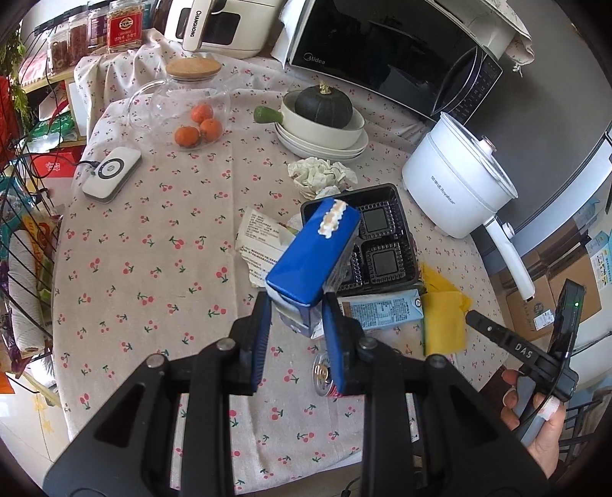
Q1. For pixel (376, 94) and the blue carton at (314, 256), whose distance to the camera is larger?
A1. pixel (376, 94)

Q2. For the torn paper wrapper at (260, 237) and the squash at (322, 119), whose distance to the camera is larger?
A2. the squash

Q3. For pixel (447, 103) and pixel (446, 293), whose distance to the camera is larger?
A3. pixel (447, 103)

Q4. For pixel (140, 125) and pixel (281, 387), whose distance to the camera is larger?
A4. pixel (140, 125)

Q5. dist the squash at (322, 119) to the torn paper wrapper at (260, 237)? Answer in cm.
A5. 22.5 cm

